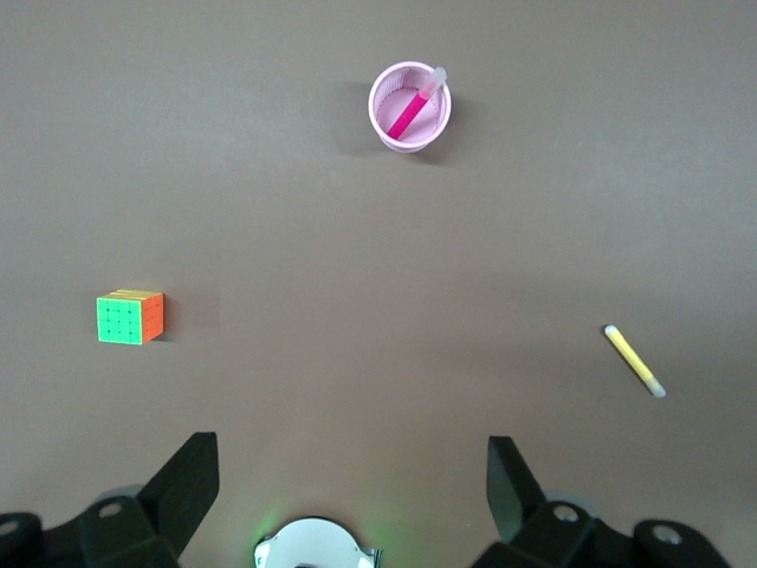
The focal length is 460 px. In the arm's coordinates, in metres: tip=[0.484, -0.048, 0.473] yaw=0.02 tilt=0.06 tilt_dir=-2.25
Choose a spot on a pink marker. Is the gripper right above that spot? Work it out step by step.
Pink marker: pixel (438, 77)
Going straight down, the gripper lands at: (388, 287)
Gap right in the picture ≈ 0.059 m
Gap up in the picture ≈ 0.239 m
Picture right, in the arm's axes = (cos(yaw), sin(yaw)) = (cos(0.02), sin(0.02)) = (1.000, 0.020)
Picture up, in the arm's axes = (-sin(yaw), cos(yaw)) = (-0.020, 1.000)
Move = gap right × picture right + gap up × picture up = 0.059 × (1.000, 0.020) + 0.239 × (-0.020, 1.000) = (0.054, 0.240) m
Target = tip + move = (0.484, -0.048) + (0.054, 0.240) = (0.538, 0.192) m
Distance to move = √(0.054² + 0.240²) = 0.246 m
Lined up (within 0.02 m)? 0.246 ≥ 0.02, so no
